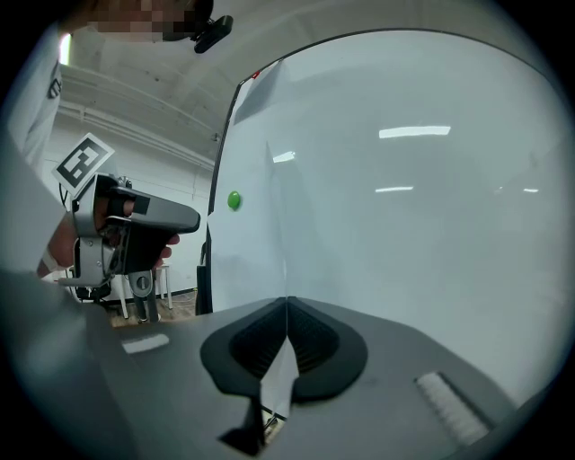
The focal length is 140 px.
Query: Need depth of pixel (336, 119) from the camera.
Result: I'd say 0.144 meters.
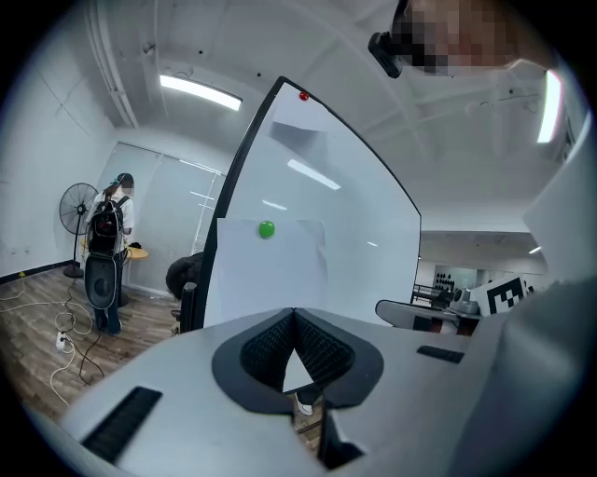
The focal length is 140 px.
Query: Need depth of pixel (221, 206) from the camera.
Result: I'd say 0.219 meters.
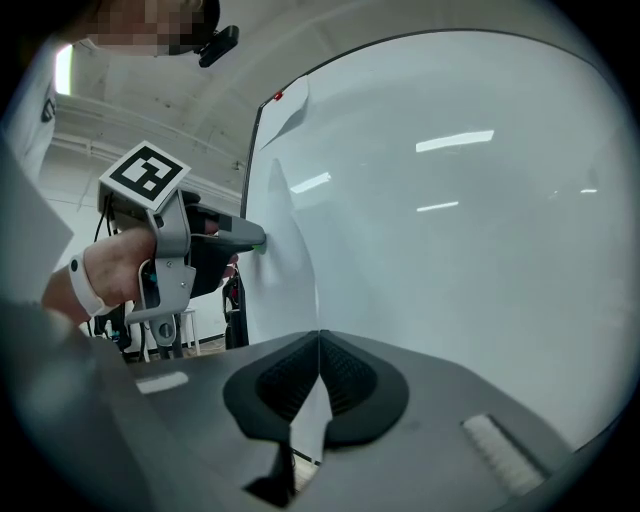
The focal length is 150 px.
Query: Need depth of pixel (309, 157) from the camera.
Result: I'd say 0.203 meters.
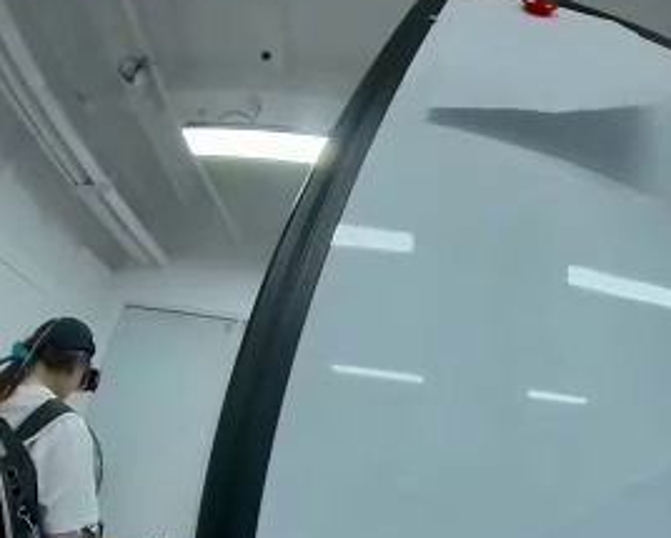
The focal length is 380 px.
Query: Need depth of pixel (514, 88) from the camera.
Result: I'd say 0.204 meters.
